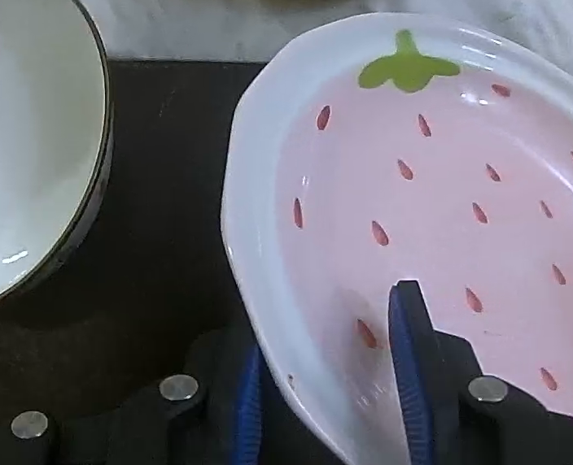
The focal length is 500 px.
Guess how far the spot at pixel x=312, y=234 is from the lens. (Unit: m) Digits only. 0.12
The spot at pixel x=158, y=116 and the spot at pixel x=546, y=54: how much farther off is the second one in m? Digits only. 0.04
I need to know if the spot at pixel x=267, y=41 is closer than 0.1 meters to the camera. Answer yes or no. No.
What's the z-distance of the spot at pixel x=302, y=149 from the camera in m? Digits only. 0.12
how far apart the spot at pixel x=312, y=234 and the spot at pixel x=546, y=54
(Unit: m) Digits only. 0.19
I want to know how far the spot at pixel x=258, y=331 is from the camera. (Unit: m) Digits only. 0.10
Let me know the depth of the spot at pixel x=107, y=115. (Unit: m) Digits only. 0.13
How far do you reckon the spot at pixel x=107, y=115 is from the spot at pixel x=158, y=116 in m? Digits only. 0.07
